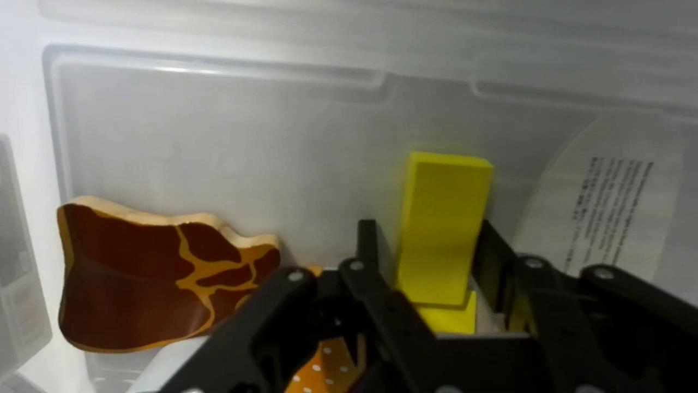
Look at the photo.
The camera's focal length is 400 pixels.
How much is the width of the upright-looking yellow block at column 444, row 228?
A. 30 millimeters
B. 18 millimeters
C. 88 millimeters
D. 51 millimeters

A

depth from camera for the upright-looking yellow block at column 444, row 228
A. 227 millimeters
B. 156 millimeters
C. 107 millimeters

B

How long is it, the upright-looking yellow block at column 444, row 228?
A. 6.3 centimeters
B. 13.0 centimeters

A

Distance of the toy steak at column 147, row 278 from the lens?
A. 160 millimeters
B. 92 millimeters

A

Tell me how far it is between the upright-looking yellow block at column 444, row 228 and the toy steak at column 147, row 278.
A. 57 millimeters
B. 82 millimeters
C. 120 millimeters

C

